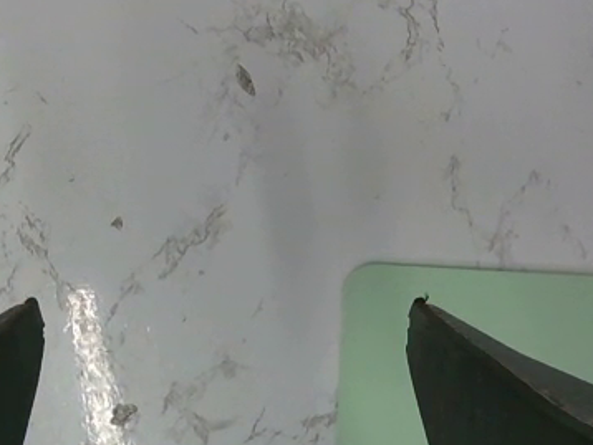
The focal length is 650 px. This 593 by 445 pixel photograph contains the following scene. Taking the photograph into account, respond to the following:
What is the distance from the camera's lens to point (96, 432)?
0.887 feet

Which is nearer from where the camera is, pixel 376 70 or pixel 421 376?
pixel 421 376

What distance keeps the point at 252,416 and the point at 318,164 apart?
108mm

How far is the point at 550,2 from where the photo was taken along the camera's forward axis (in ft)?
0.874

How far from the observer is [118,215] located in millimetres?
270

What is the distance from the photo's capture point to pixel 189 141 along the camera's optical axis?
0.269 meters

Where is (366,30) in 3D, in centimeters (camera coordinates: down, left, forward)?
(-7.8, -2.8, 26.8)

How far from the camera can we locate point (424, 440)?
0.268m

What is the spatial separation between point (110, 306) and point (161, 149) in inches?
2.77

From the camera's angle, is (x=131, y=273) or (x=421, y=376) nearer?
(x=421, y=376)

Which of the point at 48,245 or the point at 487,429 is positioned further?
the point at 48,245

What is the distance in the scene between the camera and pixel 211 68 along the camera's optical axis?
0.269 m

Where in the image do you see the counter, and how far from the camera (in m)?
[250,78], 0.268 m

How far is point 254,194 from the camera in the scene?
10.57 inches

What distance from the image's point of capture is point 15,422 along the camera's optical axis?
0.125m

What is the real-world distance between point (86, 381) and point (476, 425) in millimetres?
203

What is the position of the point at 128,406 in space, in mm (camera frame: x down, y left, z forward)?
(79, 72, 270)

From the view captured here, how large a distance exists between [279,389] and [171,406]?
4.6 centimetres
